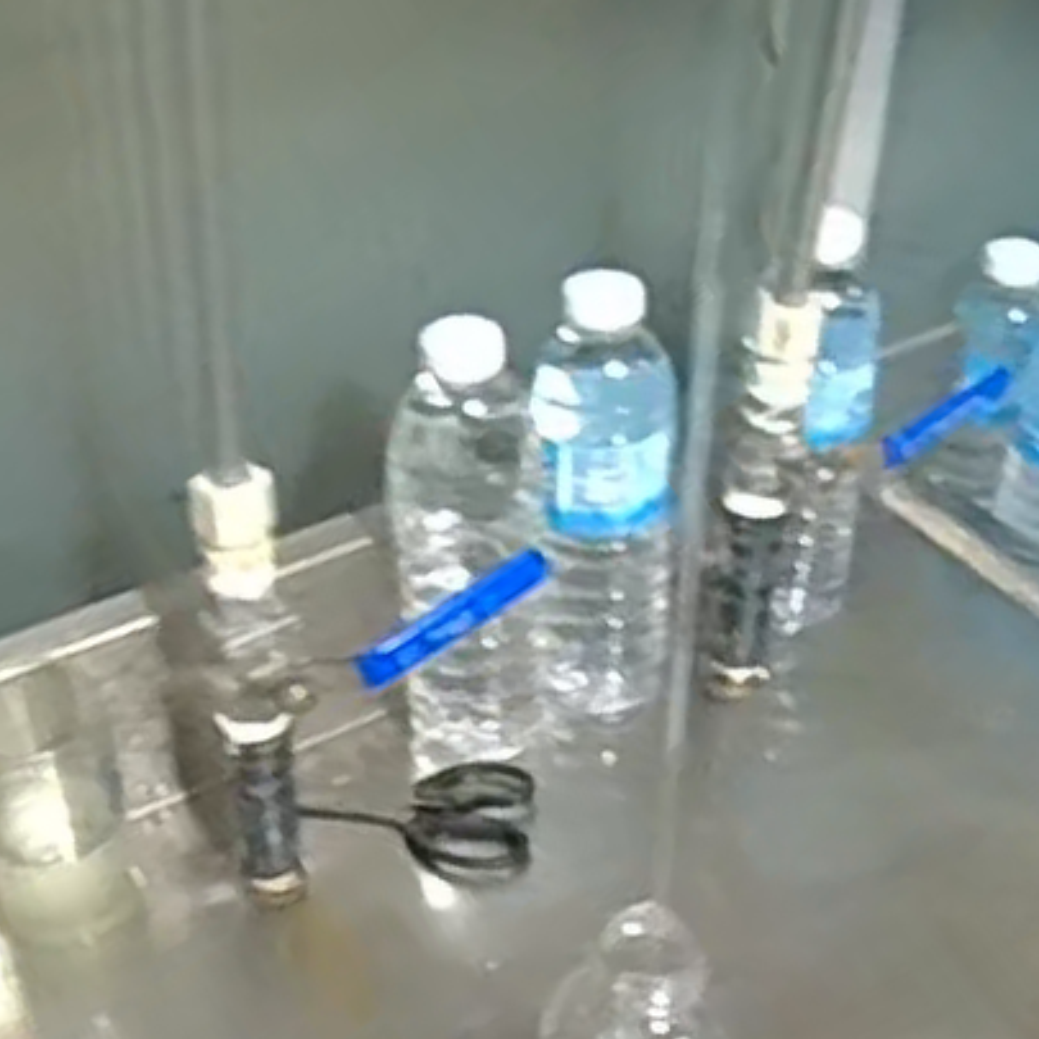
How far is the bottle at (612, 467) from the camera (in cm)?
76.2
